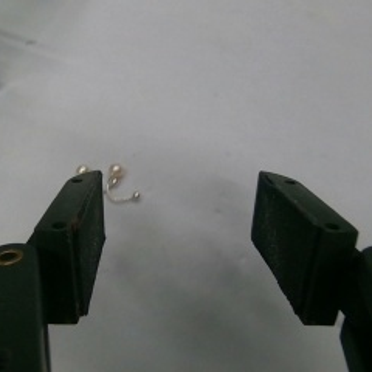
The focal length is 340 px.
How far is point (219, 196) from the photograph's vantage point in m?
0.13

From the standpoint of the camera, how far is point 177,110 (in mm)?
148

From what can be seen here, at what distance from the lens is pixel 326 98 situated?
16.2cm

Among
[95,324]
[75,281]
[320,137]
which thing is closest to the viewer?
[75,281]

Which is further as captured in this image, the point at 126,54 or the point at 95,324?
the point at 126,54

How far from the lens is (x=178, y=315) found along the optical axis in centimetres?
11.0

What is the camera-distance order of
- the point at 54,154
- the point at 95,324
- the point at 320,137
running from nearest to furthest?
the point at 95,324 → the point at 54,154 → the point at 320,137

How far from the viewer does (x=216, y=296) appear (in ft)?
0.37

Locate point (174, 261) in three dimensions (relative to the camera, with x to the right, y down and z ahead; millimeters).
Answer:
(-4, 26, 118)

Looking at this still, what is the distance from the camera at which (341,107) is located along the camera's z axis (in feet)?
0.53

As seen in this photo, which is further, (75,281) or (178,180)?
(178,180)

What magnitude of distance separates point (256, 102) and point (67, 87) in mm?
86

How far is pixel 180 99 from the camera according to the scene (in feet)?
0.50

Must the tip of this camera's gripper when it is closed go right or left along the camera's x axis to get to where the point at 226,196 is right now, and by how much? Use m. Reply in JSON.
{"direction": "right", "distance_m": 0.018}

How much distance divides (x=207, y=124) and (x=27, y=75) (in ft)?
0.28

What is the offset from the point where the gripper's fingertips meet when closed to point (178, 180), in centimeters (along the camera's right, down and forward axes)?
(0.0, -0.9, 2.0)

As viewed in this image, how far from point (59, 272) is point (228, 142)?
97mm

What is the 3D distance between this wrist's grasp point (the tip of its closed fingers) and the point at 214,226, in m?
0.02

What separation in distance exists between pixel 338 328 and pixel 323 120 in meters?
0.09

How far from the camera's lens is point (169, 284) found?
0.11 meters

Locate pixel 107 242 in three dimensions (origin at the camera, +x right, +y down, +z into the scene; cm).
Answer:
(-2.8, 2.0, 11.7)

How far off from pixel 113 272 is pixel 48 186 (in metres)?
0.04

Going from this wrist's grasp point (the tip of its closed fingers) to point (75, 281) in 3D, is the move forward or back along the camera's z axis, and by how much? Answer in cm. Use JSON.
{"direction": "back", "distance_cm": 4.7}

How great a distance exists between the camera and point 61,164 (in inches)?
5.08

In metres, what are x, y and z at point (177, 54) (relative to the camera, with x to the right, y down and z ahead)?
(-0.004, -0.064, 0.164)

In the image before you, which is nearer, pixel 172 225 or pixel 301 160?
pixel 172 225

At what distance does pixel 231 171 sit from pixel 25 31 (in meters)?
0.12
